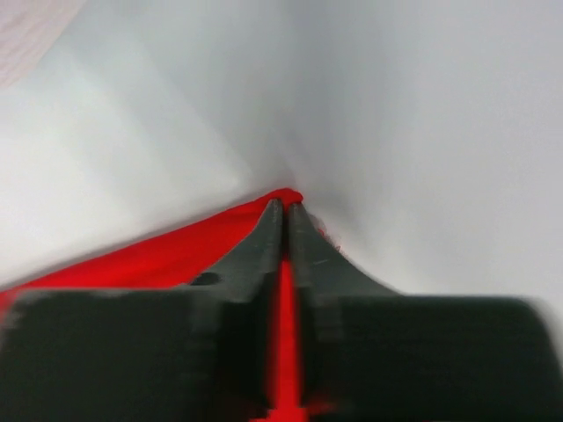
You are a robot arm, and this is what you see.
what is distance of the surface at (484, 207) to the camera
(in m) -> Close to 0.156 metres.
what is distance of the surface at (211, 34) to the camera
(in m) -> Close to 0.144 metres.
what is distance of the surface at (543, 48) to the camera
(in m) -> Close to 0.130 metres.
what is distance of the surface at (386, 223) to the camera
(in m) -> Close to 0.172 metres.
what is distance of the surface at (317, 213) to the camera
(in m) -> Close to 0.178 metres.
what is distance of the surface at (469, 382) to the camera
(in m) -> Close to 0.033 metres.
